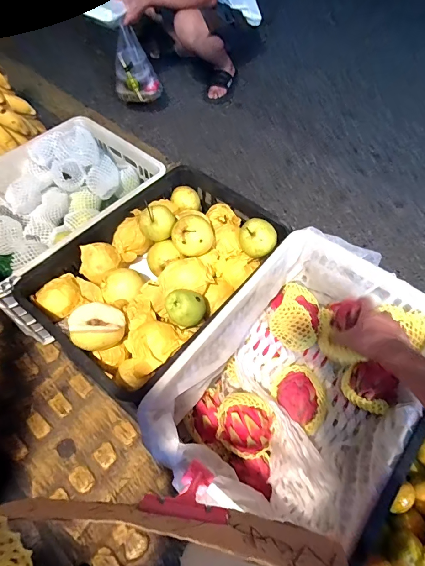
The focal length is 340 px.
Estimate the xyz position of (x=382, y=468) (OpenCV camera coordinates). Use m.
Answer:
(0.243, 0.265, 0.486)

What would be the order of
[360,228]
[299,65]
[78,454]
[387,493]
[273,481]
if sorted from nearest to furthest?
[387,493]
[273,481]
[78,454]
[360,228]
[299,65]

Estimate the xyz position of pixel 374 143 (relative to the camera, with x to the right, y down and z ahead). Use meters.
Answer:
(0.753, -0.651, 1.584)

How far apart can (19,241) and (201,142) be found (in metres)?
1.011

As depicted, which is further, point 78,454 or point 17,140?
point 17,140

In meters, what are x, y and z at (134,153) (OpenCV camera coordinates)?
(-0.204, -0.338, 0.888)

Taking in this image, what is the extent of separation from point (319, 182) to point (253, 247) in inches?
35.06

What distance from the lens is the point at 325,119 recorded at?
165.8 cm

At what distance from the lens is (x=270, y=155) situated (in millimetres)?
1508

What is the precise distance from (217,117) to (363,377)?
57.70 inches

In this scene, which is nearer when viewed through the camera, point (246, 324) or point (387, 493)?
point (387, 493)

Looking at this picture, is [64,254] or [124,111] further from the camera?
[124,111]

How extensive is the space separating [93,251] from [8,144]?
0.610 meters

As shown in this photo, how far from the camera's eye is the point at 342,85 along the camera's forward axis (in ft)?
6.098

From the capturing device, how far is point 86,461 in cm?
75.6

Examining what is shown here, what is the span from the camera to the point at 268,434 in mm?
655

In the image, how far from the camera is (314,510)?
0.555 m

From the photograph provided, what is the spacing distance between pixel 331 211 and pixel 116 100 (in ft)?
4.149

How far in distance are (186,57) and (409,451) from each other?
213.1 centimetres

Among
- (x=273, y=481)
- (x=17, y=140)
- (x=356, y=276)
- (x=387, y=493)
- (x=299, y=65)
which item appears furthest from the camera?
(x=299, y=65)

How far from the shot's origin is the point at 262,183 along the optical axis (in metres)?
1.407

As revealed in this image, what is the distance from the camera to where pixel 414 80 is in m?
1.868

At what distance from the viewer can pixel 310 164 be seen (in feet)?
4.877
